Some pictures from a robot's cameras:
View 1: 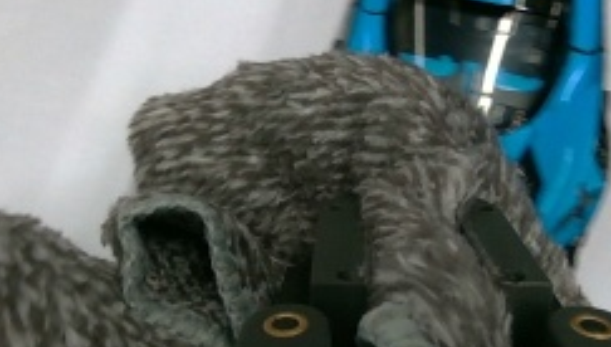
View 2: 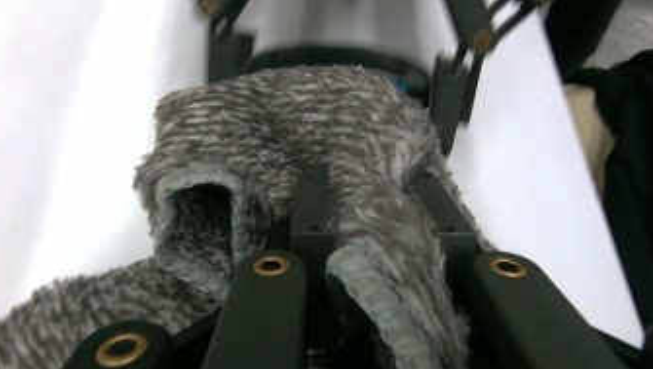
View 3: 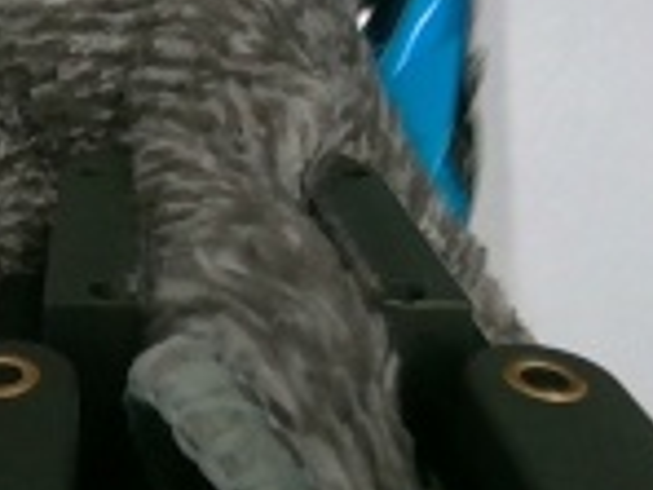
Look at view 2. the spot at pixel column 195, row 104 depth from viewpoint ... 103 mm
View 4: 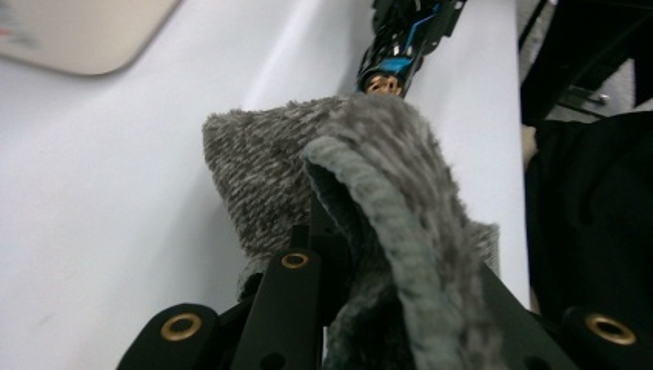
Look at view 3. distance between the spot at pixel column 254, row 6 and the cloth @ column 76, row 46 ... 18 mm
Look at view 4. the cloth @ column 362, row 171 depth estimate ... 68 mm
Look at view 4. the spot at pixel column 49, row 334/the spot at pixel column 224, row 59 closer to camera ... The spot at pixel column 49, row 334
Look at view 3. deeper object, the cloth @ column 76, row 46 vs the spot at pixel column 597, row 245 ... The spot at pixel column 597, row 245
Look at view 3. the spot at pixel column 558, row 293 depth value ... 151 mm
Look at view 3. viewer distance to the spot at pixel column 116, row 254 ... 80 mm
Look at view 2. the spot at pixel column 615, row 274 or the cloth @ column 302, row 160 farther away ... The spot at pixel column 615, row 274
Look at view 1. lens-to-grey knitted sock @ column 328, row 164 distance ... 97 mm
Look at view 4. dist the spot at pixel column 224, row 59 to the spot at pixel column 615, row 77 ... 1643 mm
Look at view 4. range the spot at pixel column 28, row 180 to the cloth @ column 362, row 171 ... 222 mm
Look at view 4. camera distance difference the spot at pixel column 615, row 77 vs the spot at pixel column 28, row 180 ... 1114 mm
